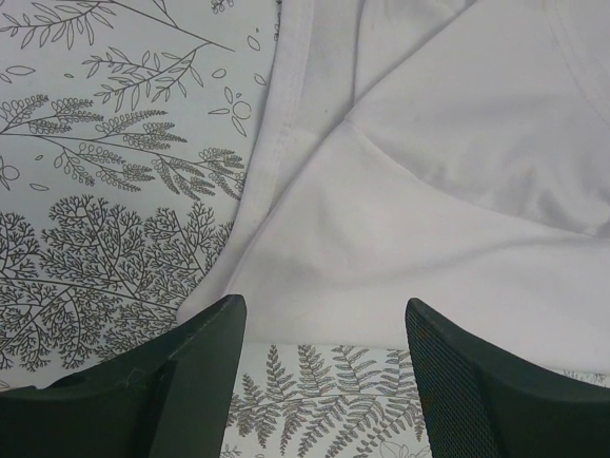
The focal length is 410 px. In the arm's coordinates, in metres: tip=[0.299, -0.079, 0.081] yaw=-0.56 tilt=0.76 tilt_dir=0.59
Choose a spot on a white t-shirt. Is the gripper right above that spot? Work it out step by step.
White t-shirt: pixel (492, 185)
Spot straight below the gripper: (276, 268)
Error right in the image ≈ 0.130 m
Error up in the image ≈ 0.041 m
Image right, in the arm's axes = (cos(yaw), sin(yaw)) = (cos(-0.56), sin(-0.56)) = (0.847, -0.531)
Image up, in the arm's axes = (-sin(yaw), cos(yaw)) = (0.531, 0.847)
Move = error right × image right + error up × image up = 0.130 × (0.847, -0.531) + 0.041 × (0.531, 0.847) = (0.132, -0.034) m
Target = tip + move = (0.299, -0.079) + (0.132, -0.034) = (0.431, -0.113) m
Distance to move = √(0.132² + (-0.034)²) = 0.136 m
Lined up (within 0.02 m)? 0.136 ≥ 0.02, so no
